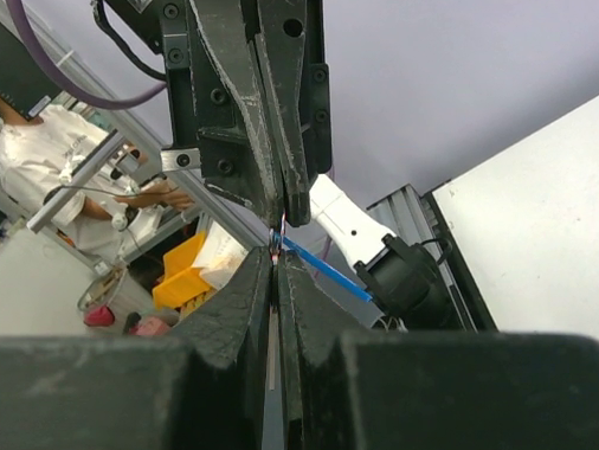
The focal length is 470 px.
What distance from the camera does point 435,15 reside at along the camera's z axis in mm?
682

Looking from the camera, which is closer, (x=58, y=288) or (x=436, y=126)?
(x=436, y=126)

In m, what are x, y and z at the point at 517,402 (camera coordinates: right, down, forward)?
(0.015, 0.012, 0.033)

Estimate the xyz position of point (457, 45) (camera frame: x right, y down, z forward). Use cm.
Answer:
(24.3, -27.7, 71.0)

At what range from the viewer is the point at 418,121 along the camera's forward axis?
0.786 metres

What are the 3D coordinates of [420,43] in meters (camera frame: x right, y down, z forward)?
(0.186, -0.280, 0.707)

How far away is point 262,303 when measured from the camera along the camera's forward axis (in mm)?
102

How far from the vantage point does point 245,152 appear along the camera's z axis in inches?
7.13

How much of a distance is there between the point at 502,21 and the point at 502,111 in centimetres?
15.0

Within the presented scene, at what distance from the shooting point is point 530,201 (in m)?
0.659

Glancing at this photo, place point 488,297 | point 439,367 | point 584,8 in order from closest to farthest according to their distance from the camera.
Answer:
point 439,367
point 488,297
point 584,8

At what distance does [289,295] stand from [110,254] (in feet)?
5.304

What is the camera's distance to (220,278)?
0.983m

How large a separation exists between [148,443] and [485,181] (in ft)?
2.534

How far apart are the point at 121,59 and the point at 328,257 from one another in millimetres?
487

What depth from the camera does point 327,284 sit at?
2.708ft

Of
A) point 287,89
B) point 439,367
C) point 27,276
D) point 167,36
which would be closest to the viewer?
point 439,367

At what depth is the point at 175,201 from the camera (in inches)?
56.12

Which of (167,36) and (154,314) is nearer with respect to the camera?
(167,36)

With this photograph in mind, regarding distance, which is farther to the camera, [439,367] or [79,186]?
[79,186]

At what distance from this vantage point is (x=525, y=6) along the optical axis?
2.225 feet

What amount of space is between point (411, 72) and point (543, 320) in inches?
16.20

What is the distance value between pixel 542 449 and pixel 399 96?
77.6cm
